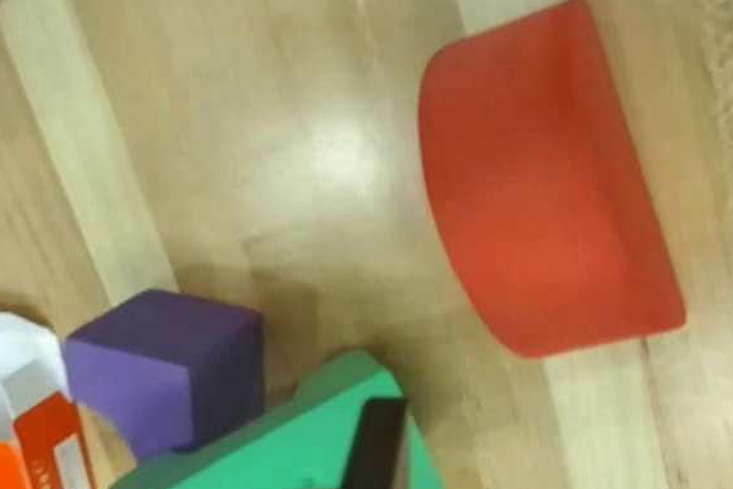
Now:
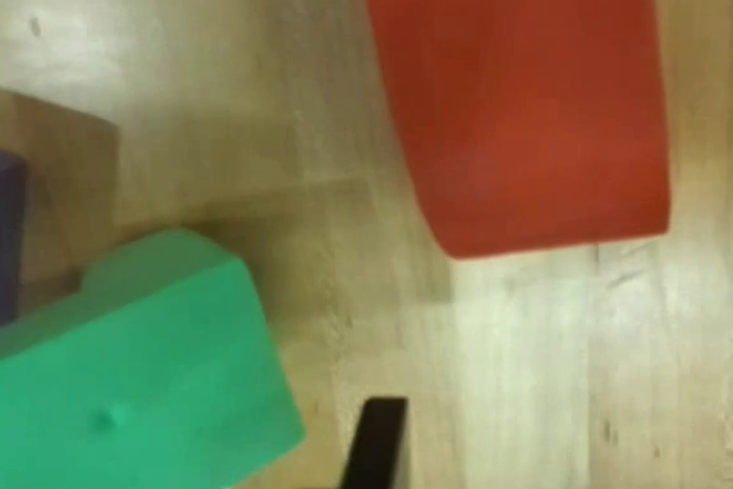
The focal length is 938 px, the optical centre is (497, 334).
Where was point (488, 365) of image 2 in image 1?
[580, 432]
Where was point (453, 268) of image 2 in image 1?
[544, 362]
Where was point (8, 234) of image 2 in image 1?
[254, 364]
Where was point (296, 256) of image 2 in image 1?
[437, 363]
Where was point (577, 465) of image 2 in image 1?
out of view
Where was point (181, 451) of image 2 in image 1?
out of view
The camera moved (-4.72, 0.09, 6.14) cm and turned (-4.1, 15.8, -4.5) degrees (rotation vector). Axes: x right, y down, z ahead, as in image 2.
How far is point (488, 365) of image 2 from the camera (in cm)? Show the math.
In image 1: (580, 432)
Lens distortion: small
Without the rotation = (580, 432) rotated by (4.1, -15.8, 4.5) degrees = (314, 361)
Parallax in x = 314 - 488 = -174 px
Pixels from centre = 314 - 497 = -183 px
Depth = (focal length * move right - pixels from centre * move ahead) / parallax = (938 * (-4.72) - (-183) * 6.14) / (-174) = (-4427.36 - (-1123.62)) / (-174) = -3303.74 / (-174) = 19.0 cm
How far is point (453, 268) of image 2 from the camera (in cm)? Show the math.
In image 1: (544, 362)
Lens distortion: small
Without the rotation = (544, 362) rotated by (4.1, -15.8, 4.5) degrees = (282, 288)
Parallax in x = 282 - 453 = -171 px
Pixels from centre = 282 - 497 = -215 px
Depth = (focal length * move right - pixels from centre * move ahead) / parallax = (938 * (-4.72) - (-215) * 6.14) / (-171) = (-4427.36 - (-1320.1)) / (-171) = -3107.26 / (-171) = 18.2 cm
